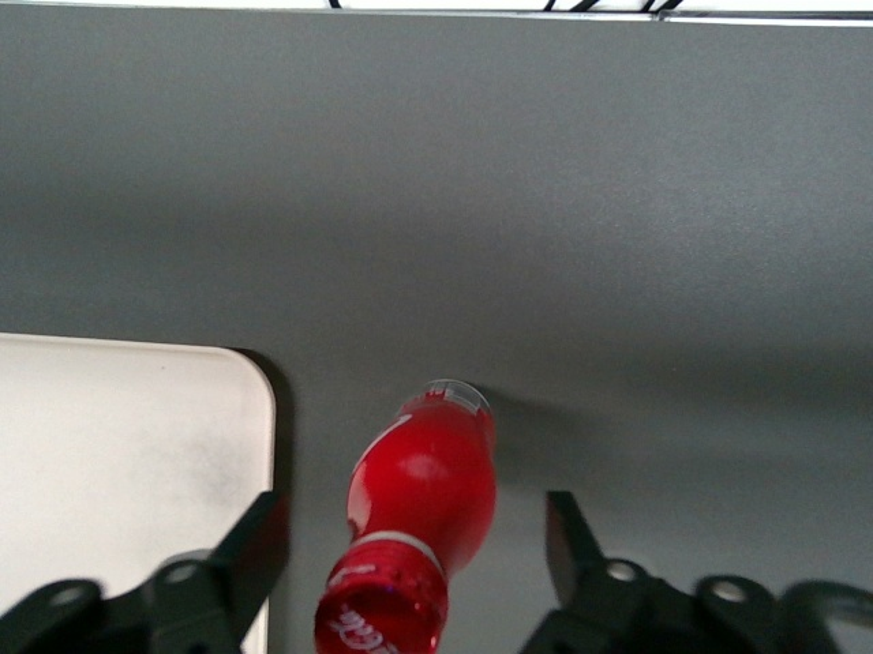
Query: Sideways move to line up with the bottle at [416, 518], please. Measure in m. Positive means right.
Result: 0.003
